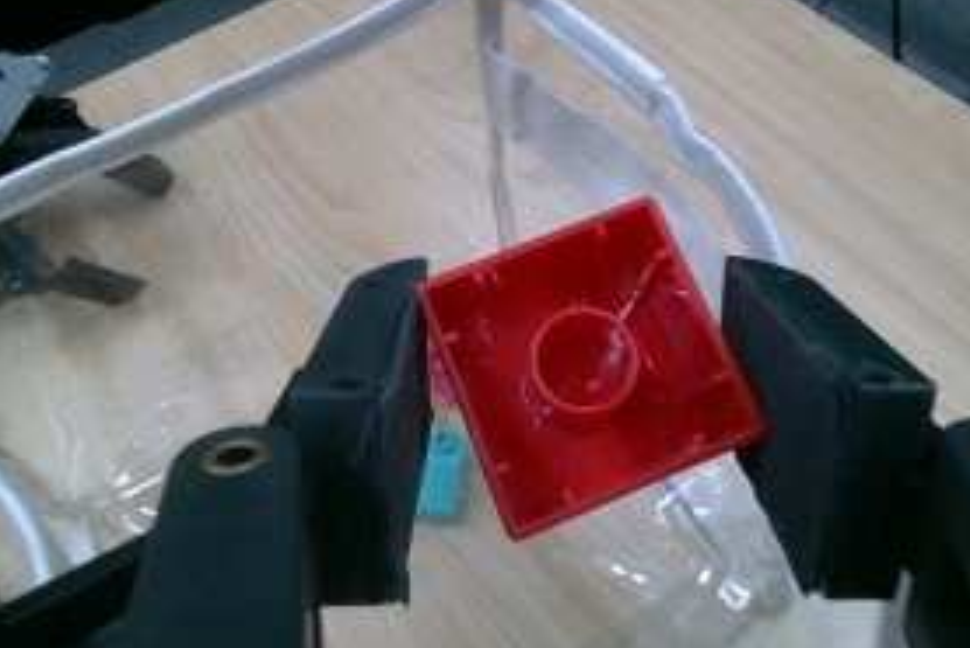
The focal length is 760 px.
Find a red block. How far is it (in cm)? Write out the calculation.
Position in the image: (590, 369)
Edges: (465, 413), (704, 312)
Size in pixels = sqrt((704 - 465)^2 + (413 - 312)^2) = 259 px
Real size ≈ 3.2 cm
Depth = focal length * real size / size in pixels = 760 * 3.2 / 259 = 9.4 cm
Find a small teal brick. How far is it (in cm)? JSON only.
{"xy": [442, 492], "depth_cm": 33.0}
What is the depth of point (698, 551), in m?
0.33
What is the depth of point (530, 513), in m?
0.09
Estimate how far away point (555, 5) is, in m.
0.22
